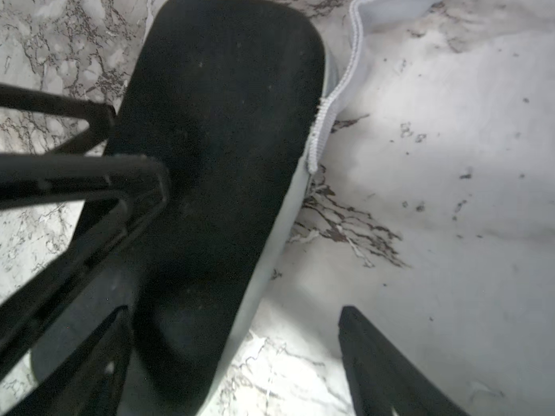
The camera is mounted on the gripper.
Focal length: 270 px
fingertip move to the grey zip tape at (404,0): right by 67 millimetres; up by 97 millimetres; forward by 65 millimetres
